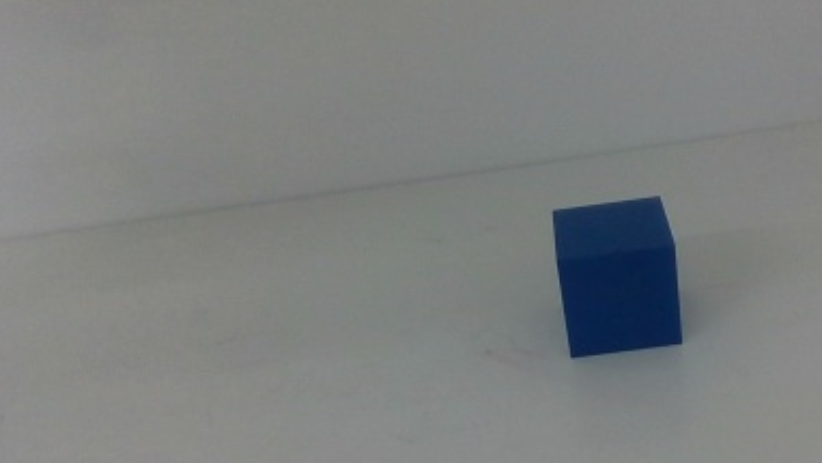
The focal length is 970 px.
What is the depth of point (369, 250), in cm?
55.8
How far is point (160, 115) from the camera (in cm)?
61.2
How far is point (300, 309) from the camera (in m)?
0.51
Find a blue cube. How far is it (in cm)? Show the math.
Pixel: (616, 281)
Endpoints: (609, 204), (628, 349)
Size in pixels = sqrt((628 - 609)^2 + (349 - 204)^2) = 146 px
Actual size ≈ 6.7 cm
Depth = focal length * actual size / size in pixels = 970 * 6.7 / 146 = 44.5 cm
